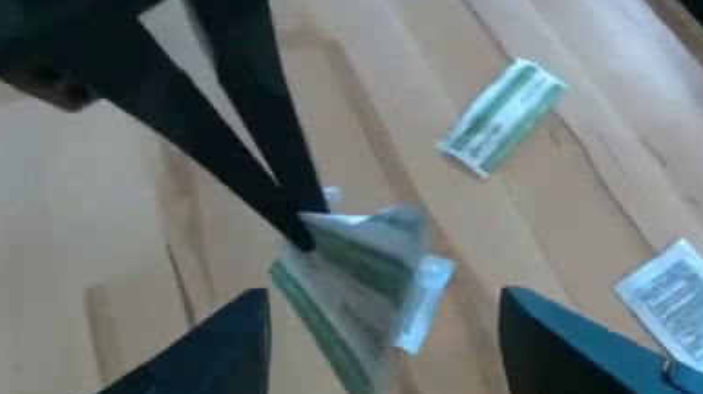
fingertips to the green strip at pixel (503, 117) = 0.257 metres
axial distance tip to the white packet at pixel (692, 303) = 0.162 metres
the white packet at pixel (692, 303) side relative to gripper (left/right) = Right
